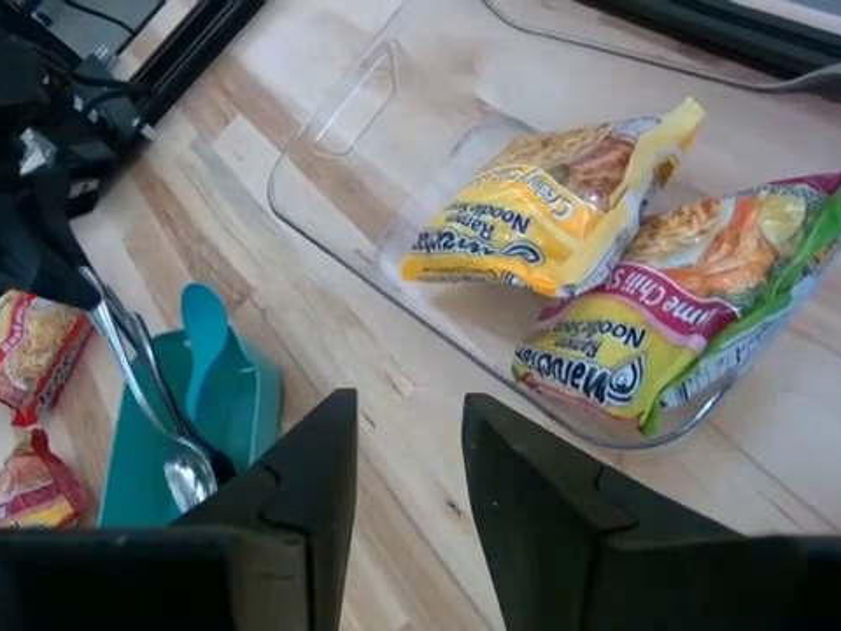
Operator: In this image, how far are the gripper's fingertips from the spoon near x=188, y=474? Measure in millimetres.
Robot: approximately 321 mm
